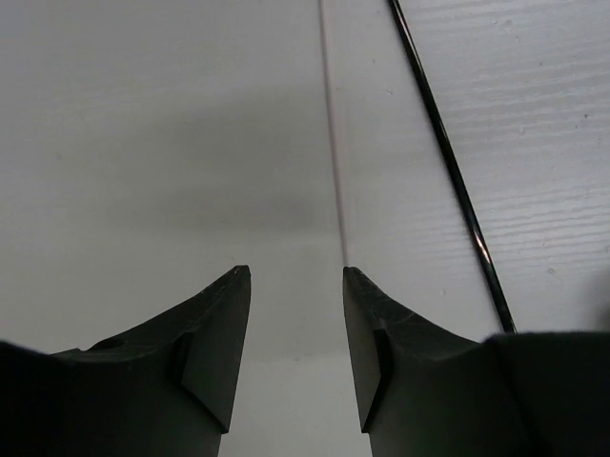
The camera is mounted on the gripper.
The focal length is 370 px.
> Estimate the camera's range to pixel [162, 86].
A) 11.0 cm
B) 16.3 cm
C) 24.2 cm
B)
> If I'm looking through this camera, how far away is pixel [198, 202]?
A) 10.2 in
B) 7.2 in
B)
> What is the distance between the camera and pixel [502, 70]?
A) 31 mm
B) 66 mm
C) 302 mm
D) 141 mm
D)
